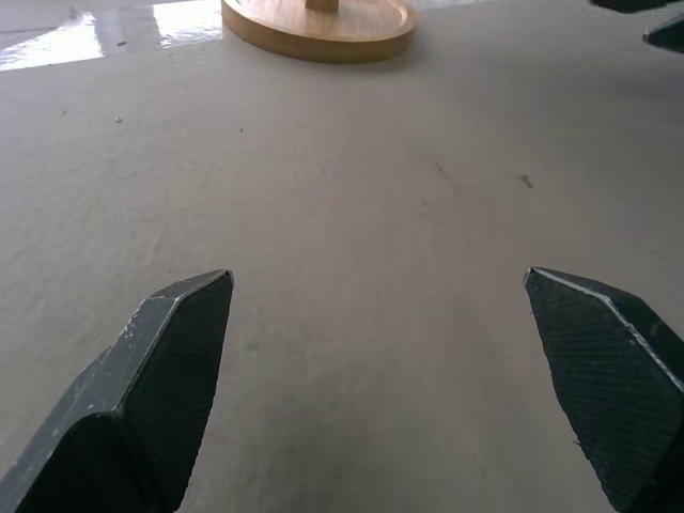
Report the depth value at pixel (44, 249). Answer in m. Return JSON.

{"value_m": 0.132}

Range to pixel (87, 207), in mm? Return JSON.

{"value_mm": 146}

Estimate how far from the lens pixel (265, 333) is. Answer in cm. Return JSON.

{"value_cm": 12.2}

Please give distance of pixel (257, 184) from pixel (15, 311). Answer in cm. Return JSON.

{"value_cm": 8.8}

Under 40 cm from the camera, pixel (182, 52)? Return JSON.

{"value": true}

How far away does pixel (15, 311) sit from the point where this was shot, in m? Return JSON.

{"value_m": 0.117}

